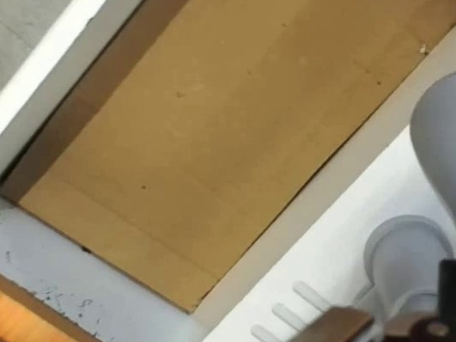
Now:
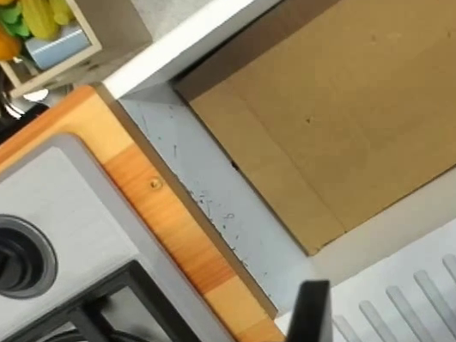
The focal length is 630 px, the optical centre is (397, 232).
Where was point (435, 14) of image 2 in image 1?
[231, 56]
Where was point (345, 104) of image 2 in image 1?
[174, 162]
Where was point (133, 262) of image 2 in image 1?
out of view
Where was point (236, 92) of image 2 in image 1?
[63, 180]
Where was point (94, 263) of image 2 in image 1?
out of view
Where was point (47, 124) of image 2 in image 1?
out of view
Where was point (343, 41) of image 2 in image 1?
[152, 104]
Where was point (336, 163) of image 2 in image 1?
[184, 220]
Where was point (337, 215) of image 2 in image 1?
[202, 268]
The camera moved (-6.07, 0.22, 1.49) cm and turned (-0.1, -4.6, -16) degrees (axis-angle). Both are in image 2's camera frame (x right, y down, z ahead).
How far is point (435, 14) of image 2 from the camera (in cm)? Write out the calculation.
Match in image 1: (231, 56)
Lens distortion: small
Without the rotation = (231, 56) rotated by (0.1, 4.6, 16) degrees = (337, 26)
Parallax in x = 337 - 435 = -98 px
Pixels from centre = 337 - 397 = -60 px
Depth = (focal length * move right - pixels from centre * move ahead) / parallax = (630 * (-6.07) - (-60) * 1.49) / (-98) = (-3824.1 - (-89.4)) / (-98) = -3734.7 / (-98) = 38.1 cm
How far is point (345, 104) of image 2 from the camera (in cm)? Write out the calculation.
Match in image 1: (174, 162)
Lens distortion: small
Without the rotation = (174, 162) rotated by (0.1, 4.6, 16) degrees = (256, 112)
Parallax in x = 256 - 345 = -89 px
Pixels from centre = 256 - 397 = -141 px
Depth = (focal length * move right - pixels from centre * move ahead) / parallax = (630 * (-6.07) - (-141) * 1.49) / (-89) = (-3824.1 - (-210.09)) / (-89) = -3614.01 / (-89) = 40.6 cm
